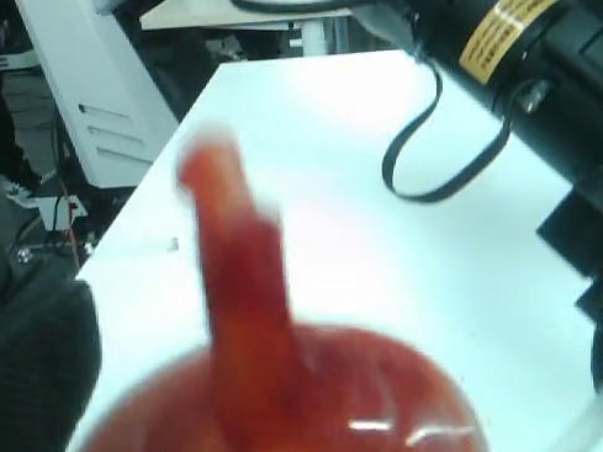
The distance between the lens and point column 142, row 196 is 540 mm.
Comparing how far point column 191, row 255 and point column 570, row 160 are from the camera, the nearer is point column 570, row 160.
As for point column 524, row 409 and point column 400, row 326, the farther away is point column 400, row 326.
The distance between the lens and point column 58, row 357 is 90 mm.
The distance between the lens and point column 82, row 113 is 1959 mm.
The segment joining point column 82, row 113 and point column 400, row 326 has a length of 1815 mm.
